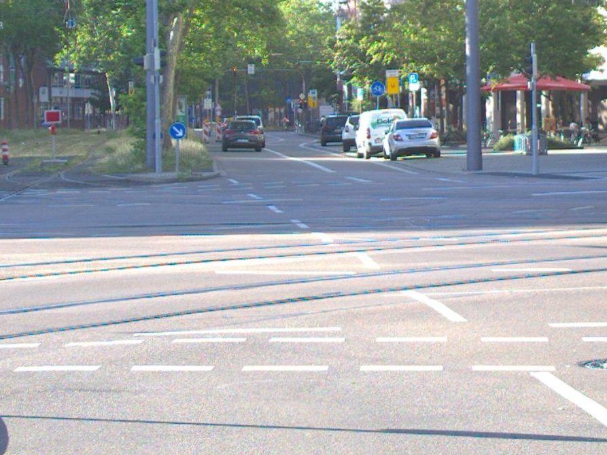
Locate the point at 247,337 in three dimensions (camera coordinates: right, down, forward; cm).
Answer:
(-40, 77, 1651)

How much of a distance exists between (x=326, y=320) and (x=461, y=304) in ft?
4.71

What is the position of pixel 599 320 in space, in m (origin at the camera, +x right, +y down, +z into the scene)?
(2.24, 0.70, 17.54)

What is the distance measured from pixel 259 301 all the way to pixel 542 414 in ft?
26.7

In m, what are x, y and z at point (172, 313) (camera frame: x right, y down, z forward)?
(-1.05, 0.69, 18.85)

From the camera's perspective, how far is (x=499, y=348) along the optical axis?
1558 cm

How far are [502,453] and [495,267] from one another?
1325 cm

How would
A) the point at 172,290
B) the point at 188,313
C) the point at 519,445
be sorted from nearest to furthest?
1. the point at 519,445
2. the point at 188,313
3. the point at 172,290

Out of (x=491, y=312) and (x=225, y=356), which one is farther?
(x=491, y=312)

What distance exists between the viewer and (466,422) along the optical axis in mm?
11839

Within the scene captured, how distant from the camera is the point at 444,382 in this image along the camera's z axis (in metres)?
13.7

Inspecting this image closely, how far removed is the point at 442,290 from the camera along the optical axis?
68.4ft

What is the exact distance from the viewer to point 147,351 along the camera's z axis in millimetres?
15593

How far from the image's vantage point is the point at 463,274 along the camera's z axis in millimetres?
22787

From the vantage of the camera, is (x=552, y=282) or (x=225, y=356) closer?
(x=225, y=356)

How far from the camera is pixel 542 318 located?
58.5ft

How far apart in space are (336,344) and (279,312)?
2813 millimetres

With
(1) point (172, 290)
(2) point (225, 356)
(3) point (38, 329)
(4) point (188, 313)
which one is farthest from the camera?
(1) point (172, 290)

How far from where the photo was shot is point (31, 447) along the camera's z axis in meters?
11.0

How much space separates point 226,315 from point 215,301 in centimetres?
141

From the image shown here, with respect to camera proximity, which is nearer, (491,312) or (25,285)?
(491,312)

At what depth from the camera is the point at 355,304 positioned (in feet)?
63.4

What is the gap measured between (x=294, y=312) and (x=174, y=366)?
13.7ft
